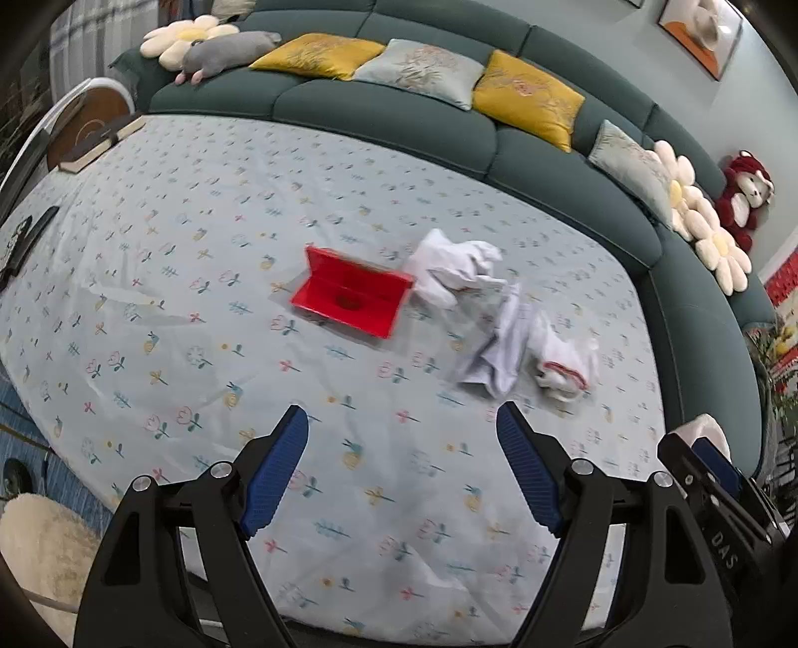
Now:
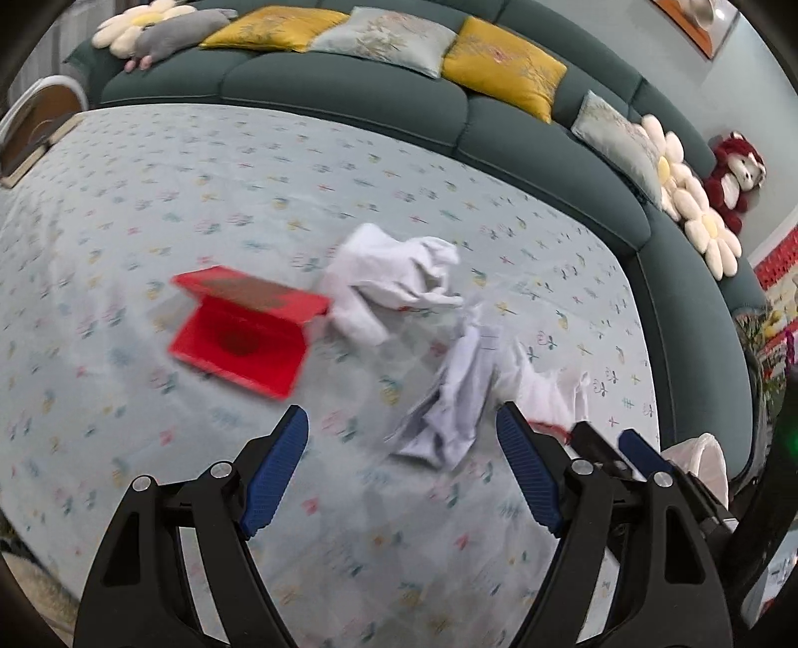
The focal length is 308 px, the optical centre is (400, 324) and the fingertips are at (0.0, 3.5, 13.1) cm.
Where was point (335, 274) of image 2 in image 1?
[417, 261]
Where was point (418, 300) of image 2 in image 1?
[475, 281]
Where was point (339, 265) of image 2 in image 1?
[419, 254]
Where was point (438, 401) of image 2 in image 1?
[493, 342]
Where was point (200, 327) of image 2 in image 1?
[315, 290]
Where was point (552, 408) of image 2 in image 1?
[571, 361]
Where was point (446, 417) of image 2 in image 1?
[497, 356]
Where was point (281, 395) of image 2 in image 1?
[382, 337]
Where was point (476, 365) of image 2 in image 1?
[516, 324]
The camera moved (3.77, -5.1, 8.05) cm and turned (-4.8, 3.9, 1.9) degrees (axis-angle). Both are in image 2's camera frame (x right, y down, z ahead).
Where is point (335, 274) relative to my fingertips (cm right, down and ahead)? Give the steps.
In image 1: (417, 261)
Lens distortion: small
With the camera's turn undone = (417, 261) rotated by (4.8, -3.9, -1.9) degrees = (394, 233)
Disparity in x = 394 - 335 = 59 px
Pixels from centre = 394 - 400 = -6 px
Depth = (focal length × move right - pixels from centre × move ahead) / disparity = (308 × 3.77 - (-6) × 8.05) / 59 = (1161.16 - (-48.3)) / 59 = 1209.46 / 59 = 20.5 cm
Right of the camera = (x - centre x) × depth / focal length = (335 - 400) × 20.5 / 308 = -4.3 cm
Down from the camera = (y - centre y) × depth / focal length = (274 - 324) × 20.5 / 308 = -3.3 cm
Offset = (right, down, depth) - fingertips = (-4.3, -3.3, 20.5) - (0.0, 3.5, 13.1) = (-4.3, -6.8, 7.4) cm
Between the fingers? no
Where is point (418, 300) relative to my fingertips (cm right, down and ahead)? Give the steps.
In image 1: (475, 281)
Lens distortion: small
With the camera's turn undone = (475, 281) rotated by (4.8, -3.9, -1.9) degrees = (452, 253)
Disparity in y = 253 - 300 = -47 px
Pixels from centre = 253 - 324 = -71 px
Depth = (focal length × move down - pixels from centre × move ahead) / disparity = (308 × (-5.1) - (-71) × 8.05) / (-47) = (-1570.8 - (-571.55)) / (-47) = -999.25 / (-47) = 21.3 cm
Right of the camera = (x - centre x) × depth / focal length = (418 - 400) × 21.3 / 308 = 1.2 cm
Down from the camera = (y - centre y) × depth / focal length = (300 - 324) × 21.3 / 308 = -1.7 cm
Offset = (right, down, depth) - fingertips = (1.2, -1.7, 21.3) - (0.0, 3.5, 13.1) = (1.2, -5.2, 8.2) cm
Between the fingers? no
